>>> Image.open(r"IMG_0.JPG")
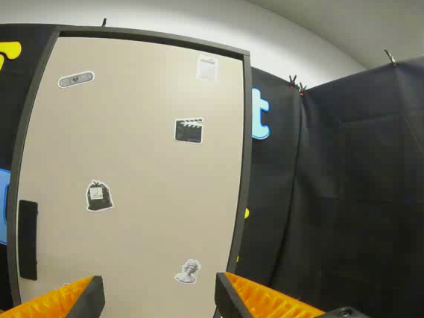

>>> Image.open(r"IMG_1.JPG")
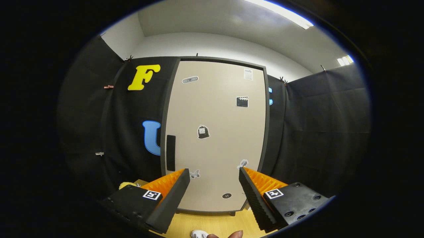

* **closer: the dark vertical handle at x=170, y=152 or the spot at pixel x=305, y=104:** The dark vertical handle at x=170, y=152.
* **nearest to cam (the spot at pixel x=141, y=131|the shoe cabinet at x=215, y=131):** The shoe cabinet at x=215, y=131.
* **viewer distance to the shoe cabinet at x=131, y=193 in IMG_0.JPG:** 32.1 cm.
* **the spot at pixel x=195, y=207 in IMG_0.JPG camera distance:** 34.8 cm.
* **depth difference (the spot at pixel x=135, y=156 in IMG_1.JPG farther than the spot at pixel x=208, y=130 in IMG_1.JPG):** 29.2 cm.
